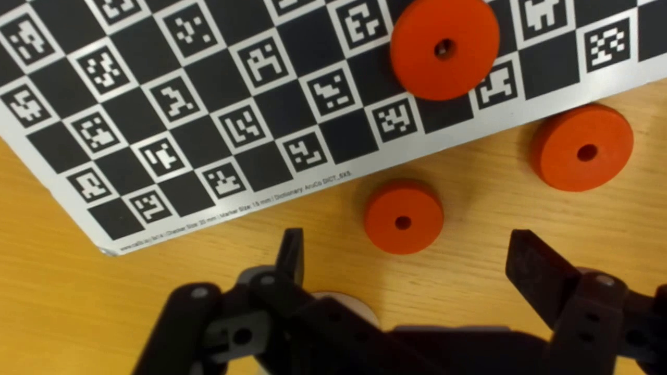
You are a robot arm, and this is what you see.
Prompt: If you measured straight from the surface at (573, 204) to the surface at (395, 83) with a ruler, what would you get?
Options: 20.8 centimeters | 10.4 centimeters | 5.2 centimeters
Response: 10.4 centimeters

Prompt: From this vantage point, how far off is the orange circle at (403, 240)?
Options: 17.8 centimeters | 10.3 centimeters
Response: 17.8 centimeters

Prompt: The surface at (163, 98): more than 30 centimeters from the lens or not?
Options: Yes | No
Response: No

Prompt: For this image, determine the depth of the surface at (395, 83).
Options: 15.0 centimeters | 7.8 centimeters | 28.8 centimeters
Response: 15.0 centimeters

